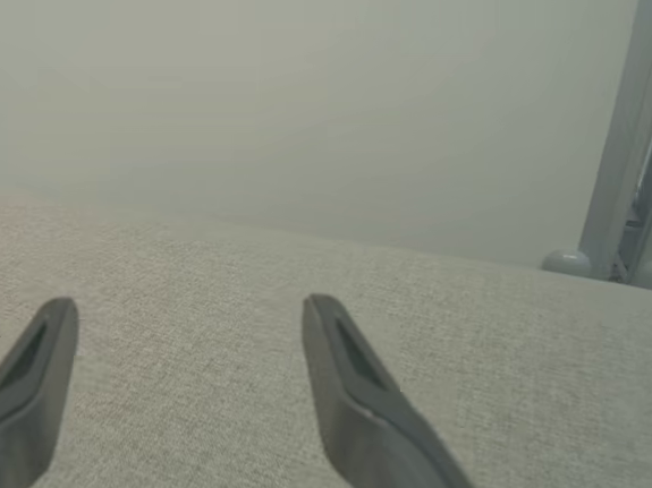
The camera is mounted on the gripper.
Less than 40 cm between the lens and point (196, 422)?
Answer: Yes.
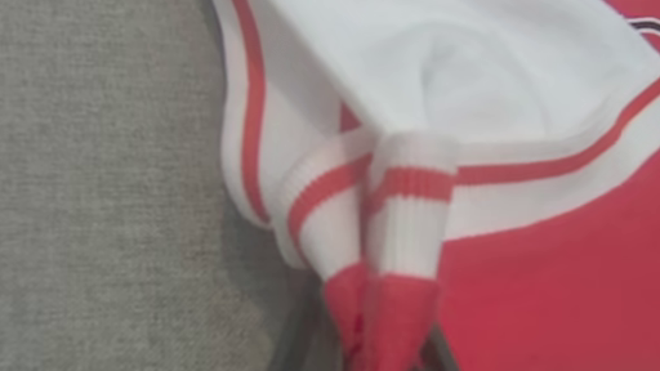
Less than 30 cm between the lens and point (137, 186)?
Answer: Yes.
